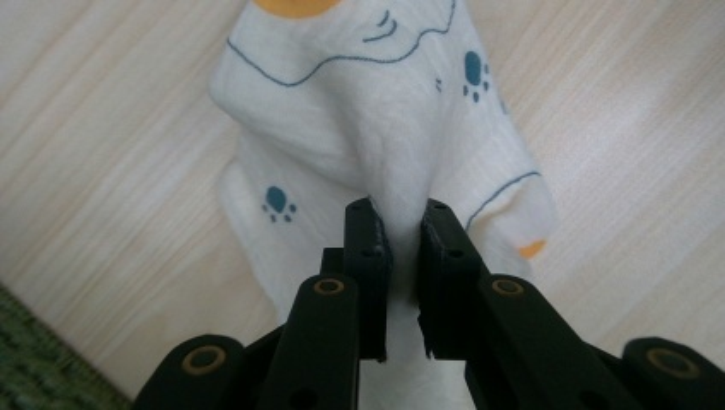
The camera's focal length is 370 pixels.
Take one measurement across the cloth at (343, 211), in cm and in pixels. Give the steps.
Physical size ~ 12.0 cm
Endpoints: (249, 254), (517, 133)
Apparent size = sqrt((517 - 249)**2 + (254 - 133)**2) = 294 px
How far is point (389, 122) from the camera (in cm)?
9.0
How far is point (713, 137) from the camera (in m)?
0.15
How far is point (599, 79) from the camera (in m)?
0.15
